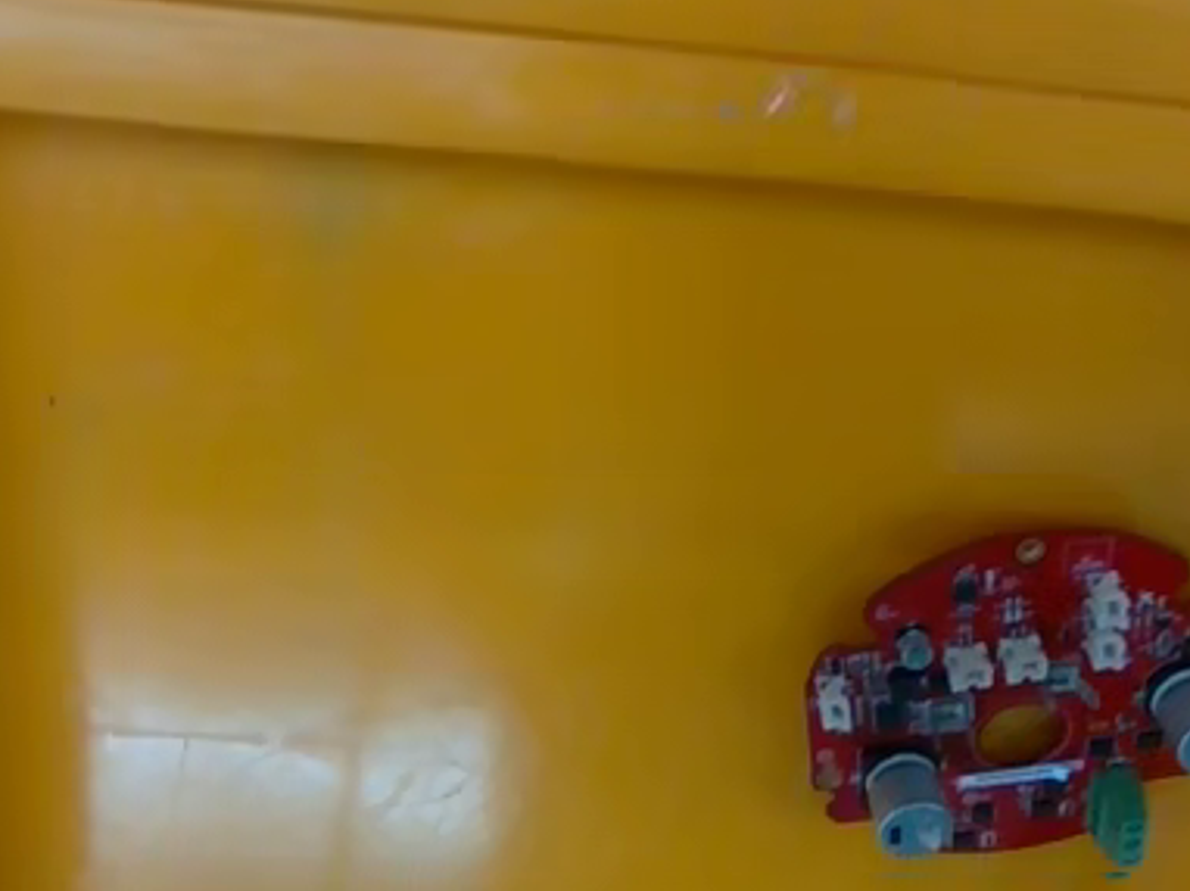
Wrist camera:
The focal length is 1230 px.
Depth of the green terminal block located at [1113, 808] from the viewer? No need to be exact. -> 26 cm.
